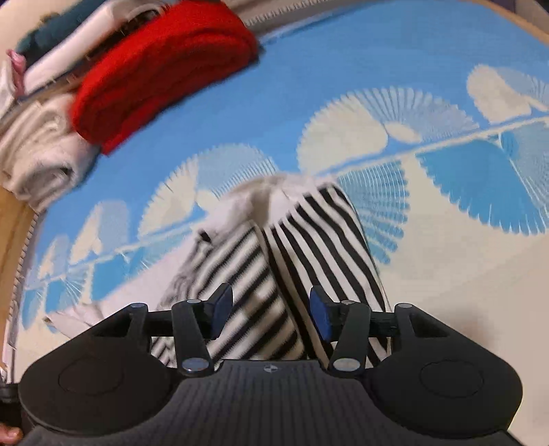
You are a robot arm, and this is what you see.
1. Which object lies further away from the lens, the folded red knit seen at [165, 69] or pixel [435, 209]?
folded red knit seen at [165, 69]
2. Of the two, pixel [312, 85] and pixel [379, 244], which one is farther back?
pixel [312, 85]
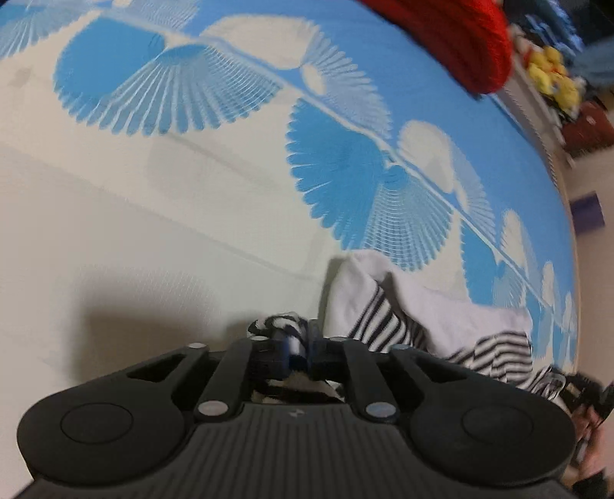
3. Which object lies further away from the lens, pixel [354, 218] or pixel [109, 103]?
pixel [354, 218]
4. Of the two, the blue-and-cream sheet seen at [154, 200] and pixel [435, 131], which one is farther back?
pixel [435, 131]
